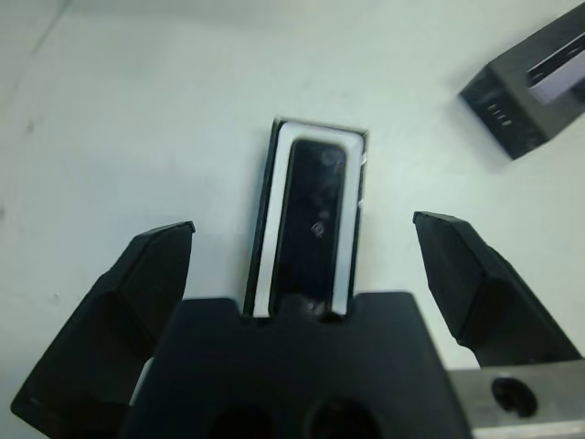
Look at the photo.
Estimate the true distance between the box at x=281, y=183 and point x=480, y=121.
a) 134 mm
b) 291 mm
a) 134 mm
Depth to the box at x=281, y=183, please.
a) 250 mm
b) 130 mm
b) 130 mm
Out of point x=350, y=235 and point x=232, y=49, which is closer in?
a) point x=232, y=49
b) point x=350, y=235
b) point x=350, y=235
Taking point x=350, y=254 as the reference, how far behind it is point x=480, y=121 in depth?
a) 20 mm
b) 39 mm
b) 39 mm
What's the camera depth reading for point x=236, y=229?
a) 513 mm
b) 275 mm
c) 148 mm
c) 148 mm
